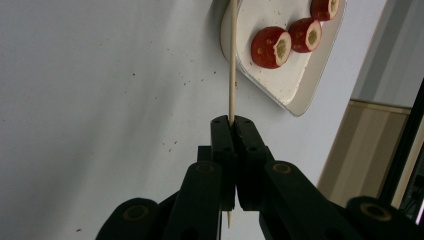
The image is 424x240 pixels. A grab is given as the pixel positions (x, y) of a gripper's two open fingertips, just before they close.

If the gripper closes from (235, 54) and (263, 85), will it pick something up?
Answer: No

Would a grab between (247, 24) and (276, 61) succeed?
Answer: Yes

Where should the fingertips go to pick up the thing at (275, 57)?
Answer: [[244, 73], [276, 22]]

